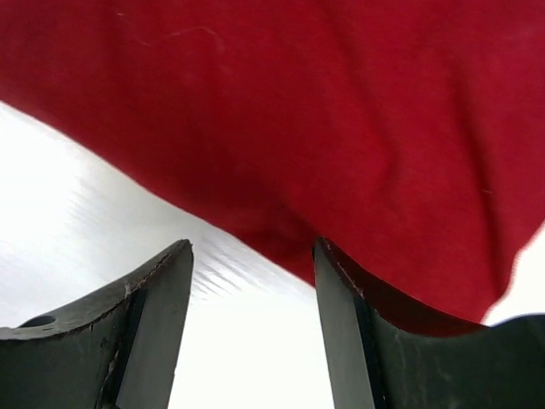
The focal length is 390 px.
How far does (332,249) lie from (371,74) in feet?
0.251

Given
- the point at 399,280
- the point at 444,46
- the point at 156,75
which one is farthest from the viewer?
the point at 399,280

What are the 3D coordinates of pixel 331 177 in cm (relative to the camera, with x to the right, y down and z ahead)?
(2.4, -1.1, 16.2)

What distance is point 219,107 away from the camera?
0.482ft

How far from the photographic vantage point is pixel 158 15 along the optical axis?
13.4cm

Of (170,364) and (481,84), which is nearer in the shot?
(170,364)

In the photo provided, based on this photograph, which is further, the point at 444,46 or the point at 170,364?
the point at 444,46

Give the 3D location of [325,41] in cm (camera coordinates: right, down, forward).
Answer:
(2.1, -6.3, 15.0)

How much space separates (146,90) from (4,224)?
0.074 meters

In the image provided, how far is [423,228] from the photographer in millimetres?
180

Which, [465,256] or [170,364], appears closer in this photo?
[170,364]

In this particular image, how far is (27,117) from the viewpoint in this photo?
13.6 cm

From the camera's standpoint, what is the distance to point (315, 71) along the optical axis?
152mm

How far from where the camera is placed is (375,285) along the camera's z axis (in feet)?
0.315

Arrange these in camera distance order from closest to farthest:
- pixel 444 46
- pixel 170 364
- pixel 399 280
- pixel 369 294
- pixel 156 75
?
pixel 369 294 → pixel 170 364 → pixel 156 75 → pixel 444 46 → pixel 399 280

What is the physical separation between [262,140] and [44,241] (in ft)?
0.306

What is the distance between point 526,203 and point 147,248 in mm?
180

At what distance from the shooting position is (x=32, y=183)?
0.468 ft

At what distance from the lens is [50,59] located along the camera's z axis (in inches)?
4.97

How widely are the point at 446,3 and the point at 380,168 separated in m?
0.071

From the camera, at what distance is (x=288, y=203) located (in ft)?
0.529

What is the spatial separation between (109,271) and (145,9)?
102 millimetres

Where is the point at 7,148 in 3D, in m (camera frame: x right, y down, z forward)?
(-0.095, -0.020, 0.137)
